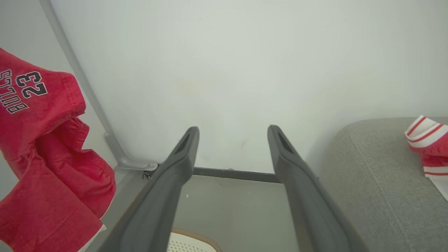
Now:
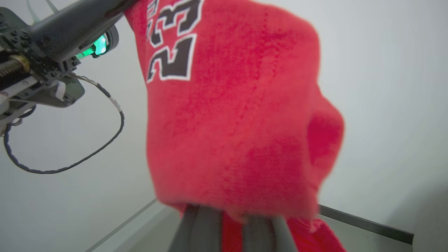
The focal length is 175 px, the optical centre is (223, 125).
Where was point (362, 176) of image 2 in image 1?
[263, 126]
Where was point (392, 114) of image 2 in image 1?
[277, 65]
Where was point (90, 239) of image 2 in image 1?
out of view
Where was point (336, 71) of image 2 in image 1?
[228, 26]
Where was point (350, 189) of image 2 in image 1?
[256, 139]
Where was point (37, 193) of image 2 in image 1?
out of view
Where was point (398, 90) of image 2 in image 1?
[279, 41]
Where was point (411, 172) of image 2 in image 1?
[296, 115]
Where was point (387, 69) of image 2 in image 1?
[269, 21]
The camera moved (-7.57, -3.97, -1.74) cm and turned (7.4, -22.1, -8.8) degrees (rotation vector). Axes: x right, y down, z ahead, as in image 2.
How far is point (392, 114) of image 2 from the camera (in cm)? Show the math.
Match in image 1: (277, 65)
Lens distortion: too large to triangulate
Depth by eye: about 39.8 cm
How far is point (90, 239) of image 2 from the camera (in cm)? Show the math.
Match in image 1: out of view, so can't triangulate
Depth by eye: about 63.5 cm
